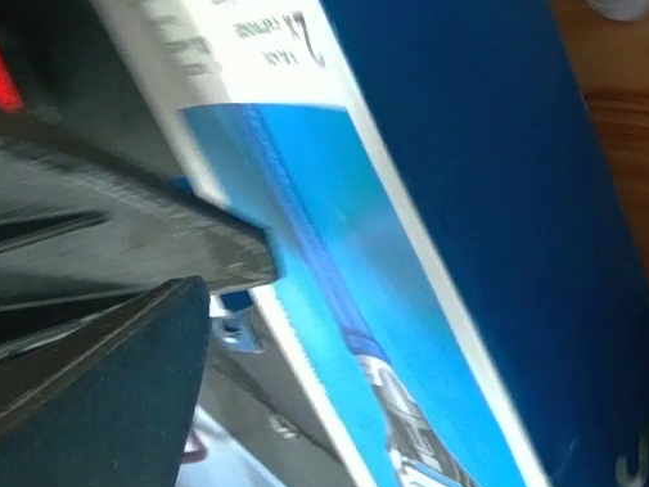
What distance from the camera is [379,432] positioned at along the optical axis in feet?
0.64

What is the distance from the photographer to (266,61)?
0.426 feet

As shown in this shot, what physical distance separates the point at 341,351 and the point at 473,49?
9.4 cm

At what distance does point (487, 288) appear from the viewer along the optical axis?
117mm

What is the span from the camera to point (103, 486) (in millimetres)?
110

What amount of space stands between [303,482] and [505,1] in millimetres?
354

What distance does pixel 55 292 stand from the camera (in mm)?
189

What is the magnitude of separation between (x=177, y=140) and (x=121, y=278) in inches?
1.68

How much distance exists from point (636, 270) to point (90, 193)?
106 millimetres

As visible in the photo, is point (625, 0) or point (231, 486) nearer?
point (625, 0)

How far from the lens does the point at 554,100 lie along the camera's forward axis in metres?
0.12

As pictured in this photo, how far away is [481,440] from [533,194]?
0.156 ft

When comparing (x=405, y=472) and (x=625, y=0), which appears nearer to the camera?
(x=625, y=0)

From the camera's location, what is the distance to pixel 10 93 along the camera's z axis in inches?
8.99

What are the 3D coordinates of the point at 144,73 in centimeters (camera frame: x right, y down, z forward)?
(-4.2, -4.1, 20.5)

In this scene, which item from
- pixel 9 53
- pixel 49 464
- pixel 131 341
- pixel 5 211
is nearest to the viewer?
pixel 49 464

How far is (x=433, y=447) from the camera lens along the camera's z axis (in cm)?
16.8

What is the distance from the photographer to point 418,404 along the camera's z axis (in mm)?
161

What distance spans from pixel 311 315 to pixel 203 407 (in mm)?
394

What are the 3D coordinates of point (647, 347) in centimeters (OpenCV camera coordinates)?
(5.2, 1.7, 13.0)

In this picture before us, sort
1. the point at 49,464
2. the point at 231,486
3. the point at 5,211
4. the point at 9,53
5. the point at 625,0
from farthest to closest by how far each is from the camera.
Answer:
the point at 231,486 > the point at 9,53 > the point at 5,211 > the point at 625,0 > the point at 49,464

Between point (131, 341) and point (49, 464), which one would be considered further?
point (131, 341)

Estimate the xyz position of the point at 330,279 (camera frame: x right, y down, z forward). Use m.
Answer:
(0.002, 0.007, 0.164)
